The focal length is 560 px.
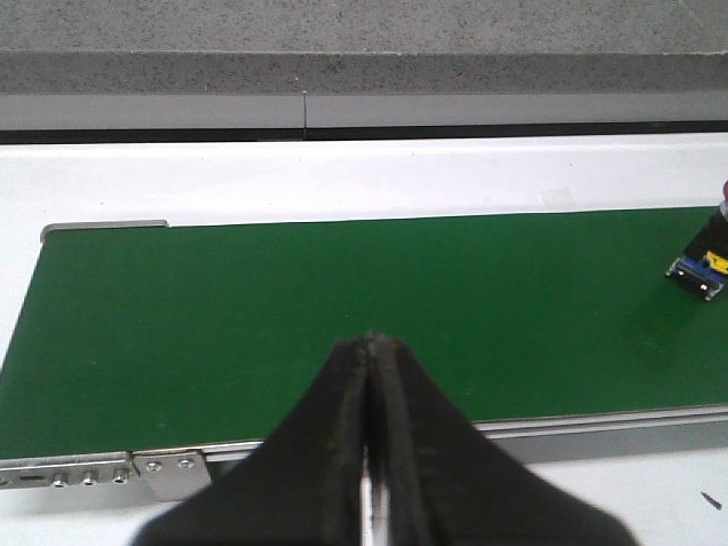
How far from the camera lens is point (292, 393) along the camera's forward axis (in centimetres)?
30.7

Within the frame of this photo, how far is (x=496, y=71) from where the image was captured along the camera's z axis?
1.599 ft

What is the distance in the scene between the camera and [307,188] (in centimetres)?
49.7

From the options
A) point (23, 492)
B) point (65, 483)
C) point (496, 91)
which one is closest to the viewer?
point (65, 483)

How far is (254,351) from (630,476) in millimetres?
246

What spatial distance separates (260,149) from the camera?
1.722 ft

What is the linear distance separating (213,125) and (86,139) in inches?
4.58

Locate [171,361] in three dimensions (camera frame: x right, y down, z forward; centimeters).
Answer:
(-10.7, 4.9, 31.4)

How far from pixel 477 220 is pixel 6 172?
402mm

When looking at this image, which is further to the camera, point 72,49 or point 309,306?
point 72,49

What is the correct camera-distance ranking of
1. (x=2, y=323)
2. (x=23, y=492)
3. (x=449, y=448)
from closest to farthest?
(x=449, y=448) < (x=23, y=492) < (x=2, y=323)

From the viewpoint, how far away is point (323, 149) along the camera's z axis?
0.530m

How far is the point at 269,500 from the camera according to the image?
0.062 metres

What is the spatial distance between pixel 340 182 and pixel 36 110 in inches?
10.68

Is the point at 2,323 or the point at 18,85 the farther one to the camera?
the point at 18,85

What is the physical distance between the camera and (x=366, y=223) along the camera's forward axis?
38.4cm

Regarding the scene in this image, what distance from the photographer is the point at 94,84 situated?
0.460 meters

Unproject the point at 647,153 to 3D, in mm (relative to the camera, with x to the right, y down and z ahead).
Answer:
(280, -118, 555)

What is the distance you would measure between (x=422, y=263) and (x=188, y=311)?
14.9 cm

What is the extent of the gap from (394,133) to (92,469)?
391 millimetres

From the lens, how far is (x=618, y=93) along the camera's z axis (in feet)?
1.729

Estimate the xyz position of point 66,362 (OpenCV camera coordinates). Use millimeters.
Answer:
(-162, 48, 310)

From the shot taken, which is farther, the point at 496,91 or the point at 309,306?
the point at 496,91
